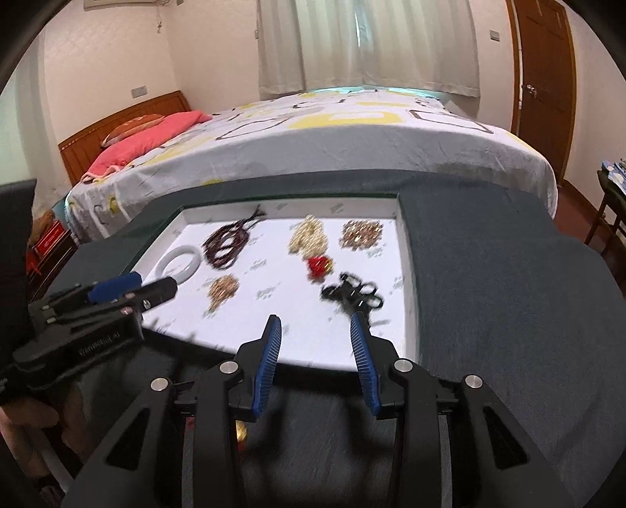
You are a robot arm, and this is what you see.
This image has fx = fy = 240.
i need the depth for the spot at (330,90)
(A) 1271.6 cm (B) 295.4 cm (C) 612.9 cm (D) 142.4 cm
D
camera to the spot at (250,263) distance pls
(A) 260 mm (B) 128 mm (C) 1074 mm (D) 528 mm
A
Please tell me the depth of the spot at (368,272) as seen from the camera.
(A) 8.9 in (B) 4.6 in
A
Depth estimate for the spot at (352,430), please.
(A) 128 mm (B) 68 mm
A
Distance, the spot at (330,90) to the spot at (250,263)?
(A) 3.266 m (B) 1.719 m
B
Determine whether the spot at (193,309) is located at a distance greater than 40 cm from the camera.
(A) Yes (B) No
B
